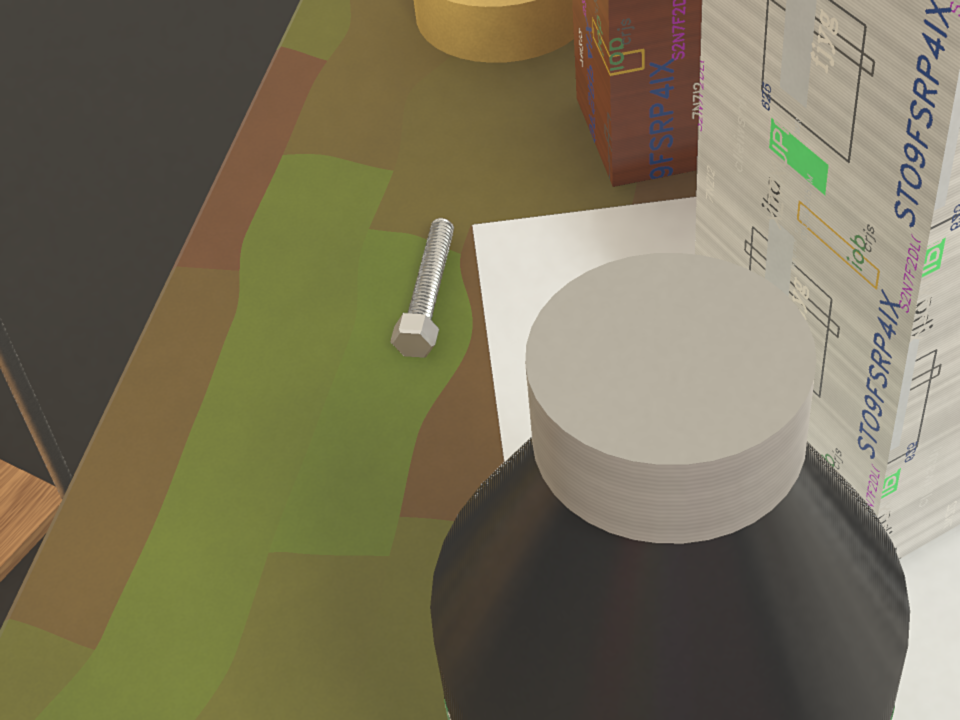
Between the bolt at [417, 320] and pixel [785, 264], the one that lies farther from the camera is the bolt at [417, 320].
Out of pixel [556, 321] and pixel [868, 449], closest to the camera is pixel [556, 321].
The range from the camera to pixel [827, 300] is 27.3 centimeters.
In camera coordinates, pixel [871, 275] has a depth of 25.7 centimeters.
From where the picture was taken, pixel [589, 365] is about 15.7 centimeters away.
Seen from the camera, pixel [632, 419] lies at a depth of 15.1 centimeters.
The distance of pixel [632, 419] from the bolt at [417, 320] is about 20.6 centimeters.
